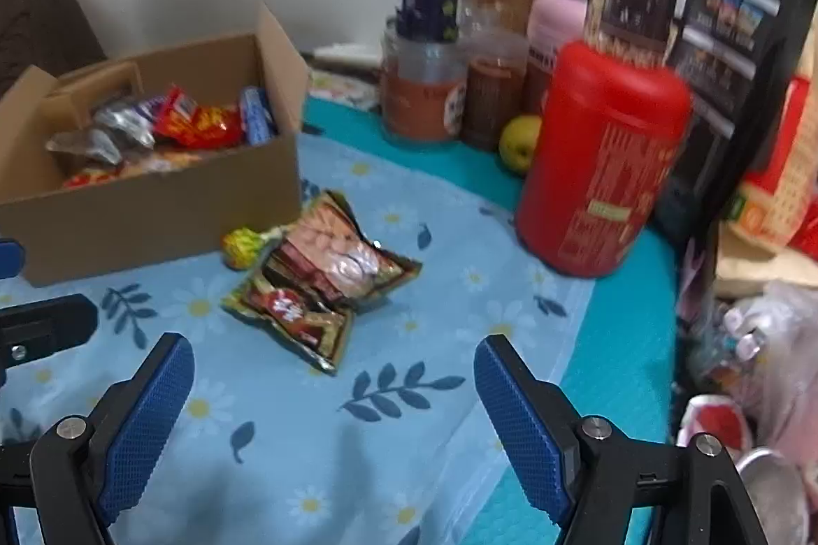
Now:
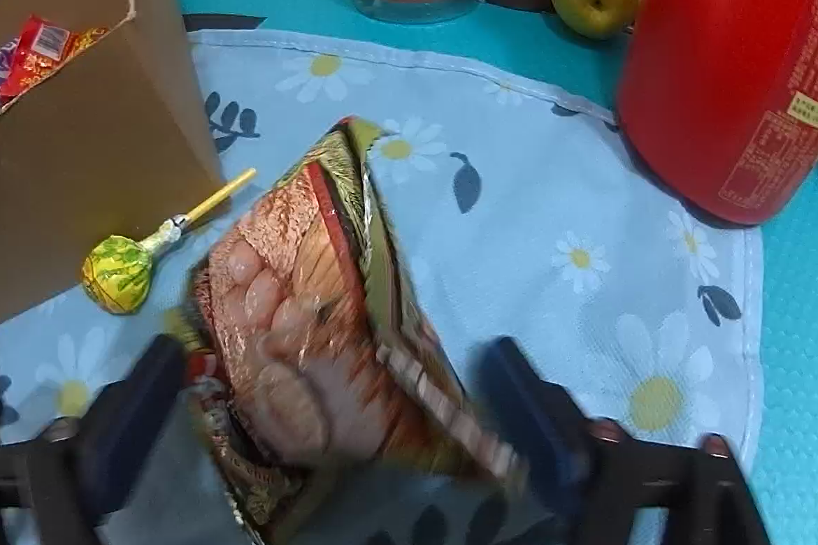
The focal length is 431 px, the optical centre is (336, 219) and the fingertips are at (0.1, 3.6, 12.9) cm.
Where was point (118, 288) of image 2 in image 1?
[247, 252]
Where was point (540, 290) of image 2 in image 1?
[451, 286]
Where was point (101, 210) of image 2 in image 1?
[228, 216]
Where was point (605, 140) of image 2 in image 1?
[504, 228]
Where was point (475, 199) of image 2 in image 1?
[427, 245]
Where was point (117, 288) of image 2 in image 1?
[247, 252]
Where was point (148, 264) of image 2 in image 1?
[262, 245]
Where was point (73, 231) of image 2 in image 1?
[209, 223]
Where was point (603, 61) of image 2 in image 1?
[519, 187]
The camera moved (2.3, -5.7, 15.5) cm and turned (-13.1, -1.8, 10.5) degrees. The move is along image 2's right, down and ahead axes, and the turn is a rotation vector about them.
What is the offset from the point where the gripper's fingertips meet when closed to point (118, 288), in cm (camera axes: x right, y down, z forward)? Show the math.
In image 1: (247, 252)
Lens distortion: too large to triangulate
Depth by eye ≈ 13.3 cm
Right of the camera ≈ -7.5 cm
Down from the camera ≈ 2.4 cm
From the fingertips = (right, down, depth) - fingertips = (-7.5, 2.4, 13.3) - (0.1, 3.6, 12.9) = (-7.6, -1.2, 0.4) cm
Between the fingers? no
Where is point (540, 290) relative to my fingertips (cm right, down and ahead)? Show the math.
In image 1: (451, 286)
Lens distortion: large, but it has little effect on this depth
Without the rotation = (451, 286) rotated by (13.1, 1.8, -10.5) degrees = (466, 164)
Parallax in y = 164 - 290 = -126 px
Pixels from centre = 164 - 219 = -55 px
Depth = (focal length × move down - pixels from centre × move ahead) / parallax = (431 × (-5.7) - (-55) × 15.5) / (-126) = (-2456.7 - (-852.5)) / (-126) = -1604.2 / (-126) = 12.7 cm
Right of the camera ≈ 6.6 cm
Down from the camera ≈ 2.3 cm
From the fingertips = (right, down, depth) - fingertips = (6.6, 2.3, 12.7) - (0.1, 3.6, 12.9) = (6.5, -1.3, -0.2) cm
Between the fingers? no
